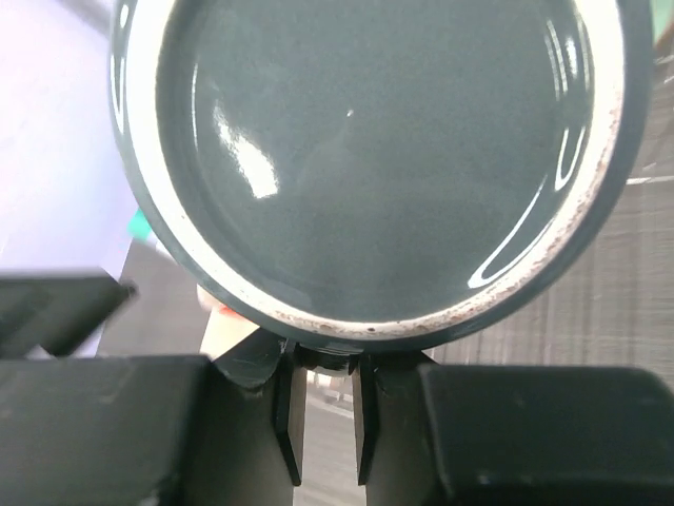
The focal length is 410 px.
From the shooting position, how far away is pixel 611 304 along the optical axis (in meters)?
0.313

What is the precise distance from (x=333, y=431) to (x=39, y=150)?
658mm

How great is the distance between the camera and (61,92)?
70.5cm

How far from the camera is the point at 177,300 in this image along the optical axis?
0.622 m

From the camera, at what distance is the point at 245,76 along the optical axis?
76mm

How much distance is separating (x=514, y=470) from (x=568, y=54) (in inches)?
2.74

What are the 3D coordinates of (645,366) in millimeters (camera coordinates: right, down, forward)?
(217, 81, 289)

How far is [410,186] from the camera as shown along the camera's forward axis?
7.8cm

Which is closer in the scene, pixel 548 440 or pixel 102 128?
pixel 548 440

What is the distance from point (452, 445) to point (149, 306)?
2.324 feet

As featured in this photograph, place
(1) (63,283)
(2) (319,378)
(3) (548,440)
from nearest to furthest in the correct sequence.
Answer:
(3) (548,440) → (1) (63,283) → (2) (319,378)

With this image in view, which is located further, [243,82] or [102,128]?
[102,128]

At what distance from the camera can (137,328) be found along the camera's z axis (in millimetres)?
659

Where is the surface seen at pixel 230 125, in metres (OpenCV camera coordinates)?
(-0.020, -0.024, 0.078)

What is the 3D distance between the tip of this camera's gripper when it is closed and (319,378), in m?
0.308

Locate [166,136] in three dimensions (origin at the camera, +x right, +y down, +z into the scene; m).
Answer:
(-0.032, -0.022, 0.076)

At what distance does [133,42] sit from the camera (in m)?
0.071

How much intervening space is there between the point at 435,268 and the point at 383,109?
0.032m

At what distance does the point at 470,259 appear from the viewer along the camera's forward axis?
0.080 meters

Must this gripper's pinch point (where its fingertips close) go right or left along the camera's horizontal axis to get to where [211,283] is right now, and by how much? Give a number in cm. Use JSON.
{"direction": "left", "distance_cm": 2.3}

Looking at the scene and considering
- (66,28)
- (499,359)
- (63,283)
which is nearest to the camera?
(63,283)

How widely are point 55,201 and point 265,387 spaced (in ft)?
2.596

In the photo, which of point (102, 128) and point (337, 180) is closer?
point (337, 180)

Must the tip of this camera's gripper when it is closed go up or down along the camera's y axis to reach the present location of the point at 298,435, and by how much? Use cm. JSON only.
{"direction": "down", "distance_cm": 2.2}

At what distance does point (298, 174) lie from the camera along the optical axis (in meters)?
0.078

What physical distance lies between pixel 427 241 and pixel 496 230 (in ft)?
0.044

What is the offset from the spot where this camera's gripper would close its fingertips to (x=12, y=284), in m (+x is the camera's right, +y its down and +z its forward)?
(-0.185, 0.000, 0.085)
